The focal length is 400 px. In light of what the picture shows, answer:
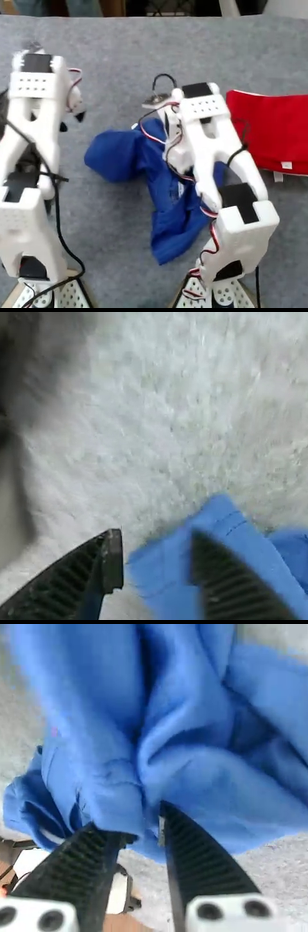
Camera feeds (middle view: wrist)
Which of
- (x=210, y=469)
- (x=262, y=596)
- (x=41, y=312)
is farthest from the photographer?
(x=210, y=469)

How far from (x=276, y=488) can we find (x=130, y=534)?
76mm

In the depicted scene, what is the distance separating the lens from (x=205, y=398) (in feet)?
0.594

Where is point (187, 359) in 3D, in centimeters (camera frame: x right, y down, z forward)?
(1.4, -4.6, 17.5)

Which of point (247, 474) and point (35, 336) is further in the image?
point (247, 474)

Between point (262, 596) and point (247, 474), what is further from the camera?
point (247, 474)

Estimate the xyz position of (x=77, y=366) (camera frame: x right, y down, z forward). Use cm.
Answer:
(-3.3, -4.3, 17.2)

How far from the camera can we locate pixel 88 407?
178 mm

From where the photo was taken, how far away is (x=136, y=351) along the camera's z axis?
17.2 centimetres

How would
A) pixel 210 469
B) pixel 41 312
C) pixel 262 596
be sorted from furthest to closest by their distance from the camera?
pixel 210 469 → pixel 41 312 → pixel 262 596

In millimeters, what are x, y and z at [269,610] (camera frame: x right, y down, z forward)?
(26, 33, 92)

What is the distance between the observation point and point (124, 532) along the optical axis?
0.201m

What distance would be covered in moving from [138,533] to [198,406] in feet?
0.230

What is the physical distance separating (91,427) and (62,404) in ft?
0.054

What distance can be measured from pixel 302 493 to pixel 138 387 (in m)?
0.097

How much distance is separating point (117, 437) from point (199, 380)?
45mm

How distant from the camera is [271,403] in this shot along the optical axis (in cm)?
18.4

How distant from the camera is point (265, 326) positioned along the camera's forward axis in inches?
6.81

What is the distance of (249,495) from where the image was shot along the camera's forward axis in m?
0.200

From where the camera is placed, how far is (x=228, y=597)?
0.097 m

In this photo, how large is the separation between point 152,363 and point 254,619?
0.117 meters

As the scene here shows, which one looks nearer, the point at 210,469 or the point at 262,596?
the point at 262,596

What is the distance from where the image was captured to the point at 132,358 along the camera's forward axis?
0.566 feet
